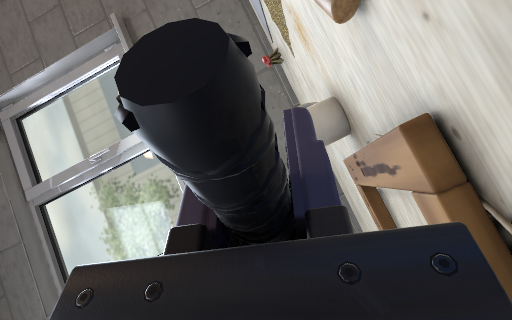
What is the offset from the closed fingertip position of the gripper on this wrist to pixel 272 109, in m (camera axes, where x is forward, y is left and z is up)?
(1.225, -0.073, 0.231)

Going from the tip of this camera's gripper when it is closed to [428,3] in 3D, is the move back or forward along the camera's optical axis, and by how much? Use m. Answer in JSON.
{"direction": "forward", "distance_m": 0.032}

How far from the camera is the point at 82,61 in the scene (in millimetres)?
1666

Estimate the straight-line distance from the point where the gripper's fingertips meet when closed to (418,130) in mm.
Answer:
136

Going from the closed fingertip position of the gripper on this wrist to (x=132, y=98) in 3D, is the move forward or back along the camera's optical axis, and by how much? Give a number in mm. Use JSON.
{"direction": "back", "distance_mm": 92}

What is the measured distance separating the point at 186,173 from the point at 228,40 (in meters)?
0.02

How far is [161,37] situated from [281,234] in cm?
6.3

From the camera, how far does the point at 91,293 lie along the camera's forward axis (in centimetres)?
6.9

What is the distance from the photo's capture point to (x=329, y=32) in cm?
36.9

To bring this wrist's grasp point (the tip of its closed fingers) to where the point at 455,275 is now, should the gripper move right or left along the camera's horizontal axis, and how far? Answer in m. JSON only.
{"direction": "right", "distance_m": 0.033}

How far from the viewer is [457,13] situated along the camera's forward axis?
0.477 feet

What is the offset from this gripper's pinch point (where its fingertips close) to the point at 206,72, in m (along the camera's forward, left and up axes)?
(-0.092, 0.011, 0.006)

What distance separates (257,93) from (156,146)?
0.02 m

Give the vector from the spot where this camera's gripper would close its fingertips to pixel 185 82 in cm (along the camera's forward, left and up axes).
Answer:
(-9.2, 1.3, 0.5)

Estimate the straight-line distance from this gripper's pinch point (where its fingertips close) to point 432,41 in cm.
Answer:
13.0

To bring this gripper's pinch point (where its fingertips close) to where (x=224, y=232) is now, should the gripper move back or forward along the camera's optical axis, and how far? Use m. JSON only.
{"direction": "back", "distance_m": 0.043}

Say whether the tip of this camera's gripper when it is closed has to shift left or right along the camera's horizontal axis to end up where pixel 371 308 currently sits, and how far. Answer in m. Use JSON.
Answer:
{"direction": "right", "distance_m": 0.017}

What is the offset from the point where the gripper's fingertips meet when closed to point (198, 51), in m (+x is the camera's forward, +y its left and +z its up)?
(-0.090, 0.012, 0.010)

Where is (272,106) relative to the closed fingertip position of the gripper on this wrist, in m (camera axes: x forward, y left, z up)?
(1.226, -0.073, 0.245)

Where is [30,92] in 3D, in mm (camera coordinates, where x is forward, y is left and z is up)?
(1719, 1336, 400)
